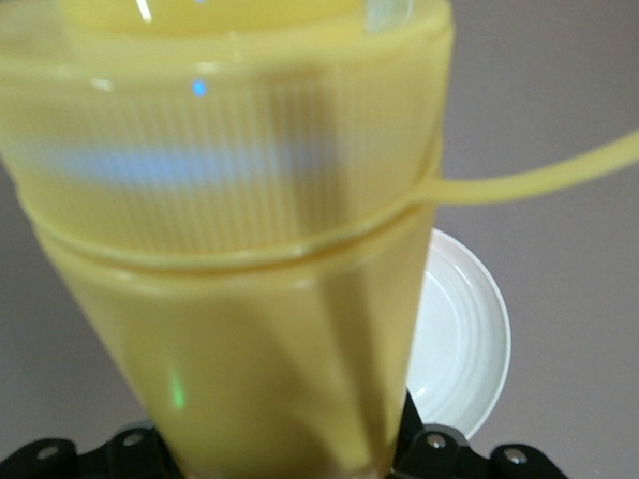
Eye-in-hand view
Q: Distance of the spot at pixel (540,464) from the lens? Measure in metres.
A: 0.098
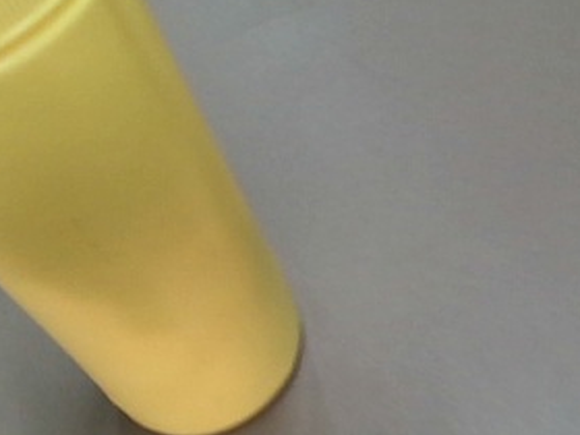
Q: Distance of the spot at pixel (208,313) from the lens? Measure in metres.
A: 0.189
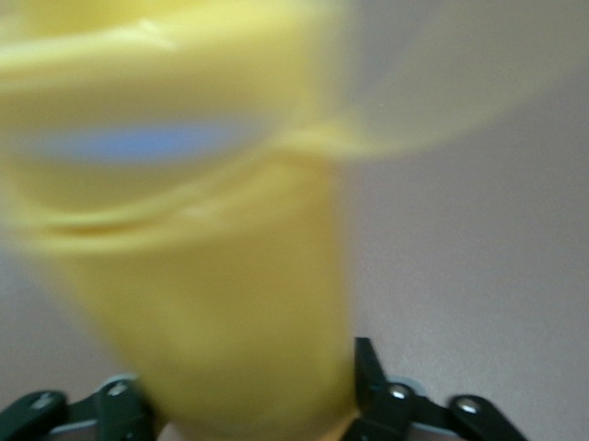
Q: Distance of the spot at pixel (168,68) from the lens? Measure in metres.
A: 0.288
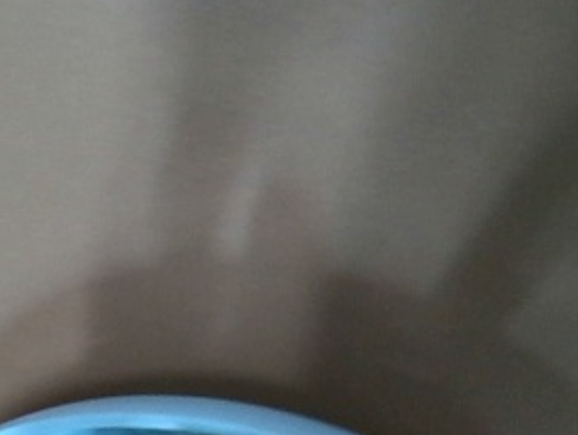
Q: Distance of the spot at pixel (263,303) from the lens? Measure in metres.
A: 0.177
